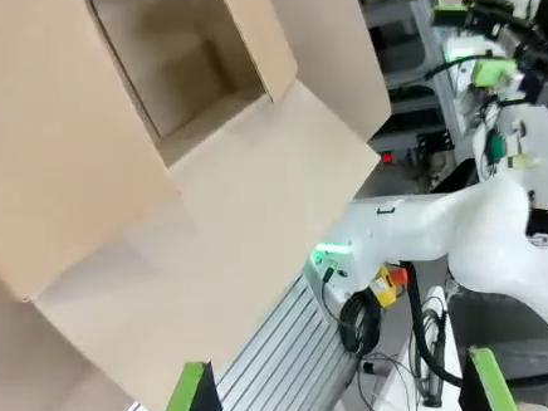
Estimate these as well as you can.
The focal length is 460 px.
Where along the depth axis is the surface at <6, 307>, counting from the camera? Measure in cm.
36

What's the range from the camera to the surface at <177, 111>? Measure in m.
0.47

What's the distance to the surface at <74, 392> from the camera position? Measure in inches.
16

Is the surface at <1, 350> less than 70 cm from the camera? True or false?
true

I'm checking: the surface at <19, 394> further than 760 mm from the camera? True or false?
false

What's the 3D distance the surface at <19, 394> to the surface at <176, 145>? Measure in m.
0.28

